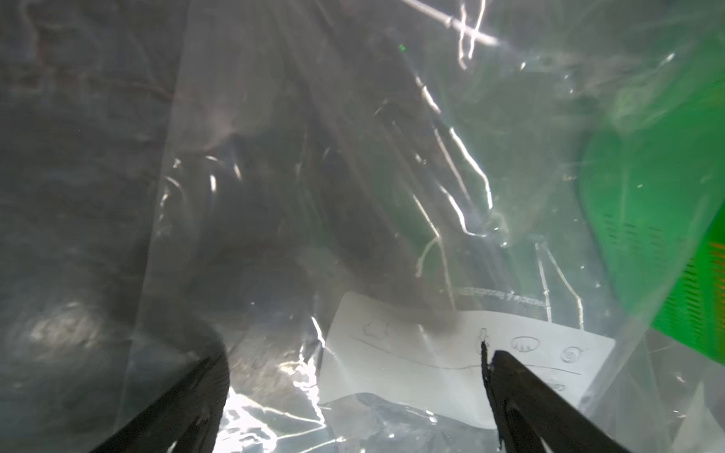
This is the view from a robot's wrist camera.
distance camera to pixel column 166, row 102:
76 mm
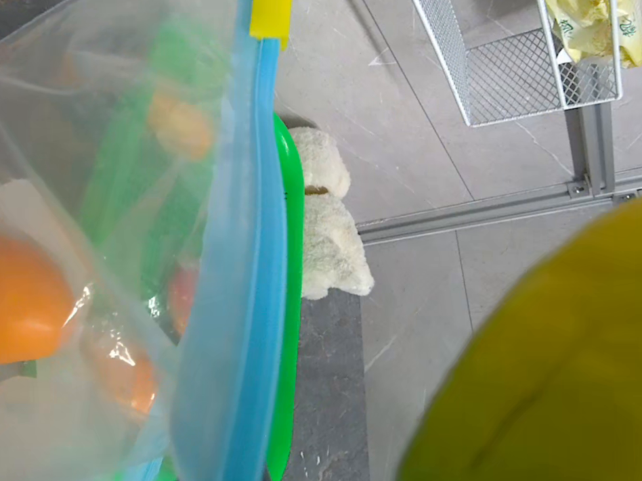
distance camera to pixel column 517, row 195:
921 mm
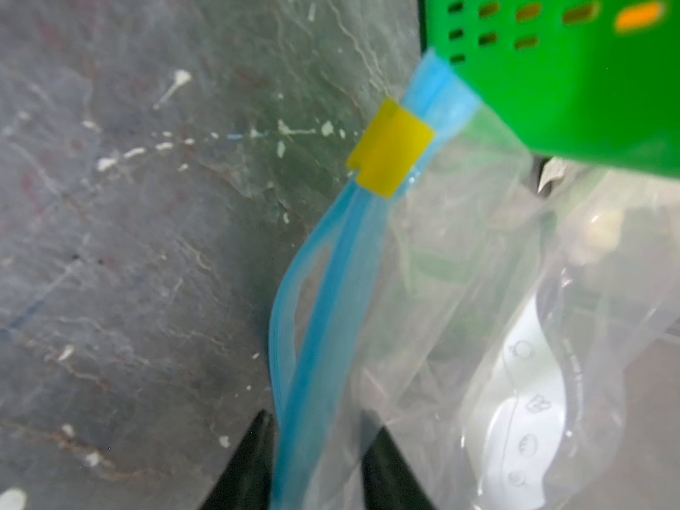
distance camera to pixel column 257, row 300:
100 mm
